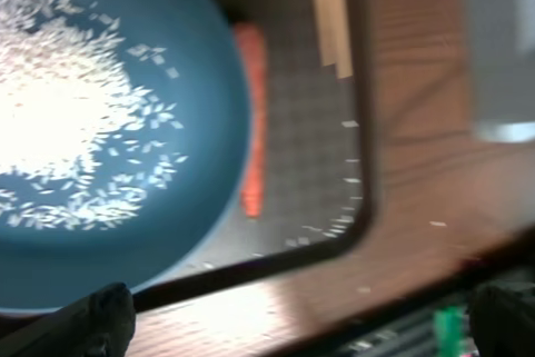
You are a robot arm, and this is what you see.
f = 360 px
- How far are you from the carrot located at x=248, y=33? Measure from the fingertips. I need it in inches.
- It's 7.8 inches.
